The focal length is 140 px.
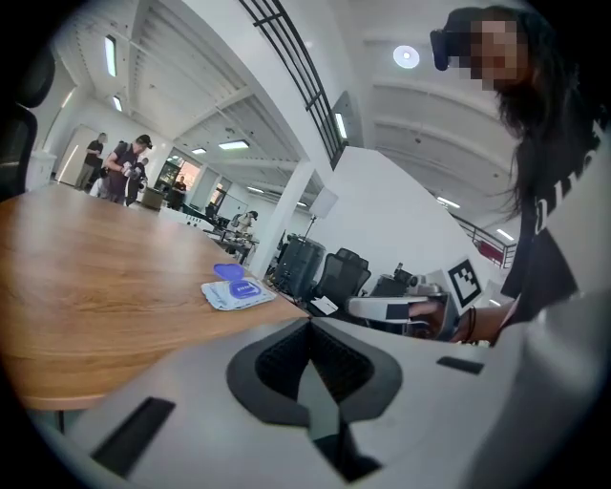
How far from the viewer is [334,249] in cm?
290.2

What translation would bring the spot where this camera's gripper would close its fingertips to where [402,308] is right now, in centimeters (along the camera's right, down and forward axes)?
(10.6, 2.4, 3.8)

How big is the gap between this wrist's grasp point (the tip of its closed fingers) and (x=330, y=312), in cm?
148.8

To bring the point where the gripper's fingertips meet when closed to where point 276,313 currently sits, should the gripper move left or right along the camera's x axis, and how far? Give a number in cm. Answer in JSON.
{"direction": "left", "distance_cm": 10.4}

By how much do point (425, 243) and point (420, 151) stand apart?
389.6 cm

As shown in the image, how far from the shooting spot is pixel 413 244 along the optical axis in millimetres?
2419

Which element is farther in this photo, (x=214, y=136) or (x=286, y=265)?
(x=214, y=136)

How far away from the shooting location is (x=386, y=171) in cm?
277.0

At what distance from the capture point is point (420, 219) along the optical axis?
7.949 ft

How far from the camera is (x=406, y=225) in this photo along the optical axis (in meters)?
2.509

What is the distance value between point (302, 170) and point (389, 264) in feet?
7.880

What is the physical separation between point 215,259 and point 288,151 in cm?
309.1

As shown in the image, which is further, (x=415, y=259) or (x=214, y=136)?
(x=214, y=136)

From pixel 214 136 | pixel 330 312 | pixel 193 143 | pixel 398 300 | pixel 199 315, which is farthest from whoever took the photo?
pixel 193 143

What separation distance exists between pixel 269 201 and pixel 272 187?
24.57 inches

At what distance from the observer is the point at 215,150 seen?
389.6cm

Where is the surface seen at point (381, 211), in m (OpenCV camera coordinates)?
(1.490, -0.661, 2.706)

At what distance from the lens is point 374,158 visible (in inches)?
114.28

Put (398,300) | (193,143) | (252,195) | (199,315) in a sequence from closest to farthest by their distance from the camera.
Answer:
(398,300) → (199,315) → (193,143) → (252,195)

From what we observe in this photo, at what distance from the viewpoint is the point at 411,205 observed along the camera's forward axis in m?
2.505

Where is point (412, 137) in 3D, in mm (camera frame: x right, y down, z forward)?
(3416, -3492, 3425)

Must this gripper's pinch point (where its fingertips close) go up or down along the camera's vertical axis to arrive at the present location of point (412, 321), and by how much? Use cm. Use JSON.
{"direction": "down", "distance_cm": 4.1}

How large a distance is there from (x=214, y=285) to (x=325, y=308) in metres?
1.322

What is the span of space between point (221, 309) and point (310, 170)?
2.760 m

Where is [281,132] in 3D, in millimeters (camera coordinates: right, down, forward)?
(-496, -2079, 2263)

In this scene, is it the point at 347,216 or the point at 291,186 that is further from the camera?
the point at 347,216

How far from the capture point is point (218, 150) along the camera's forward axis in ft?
12.670
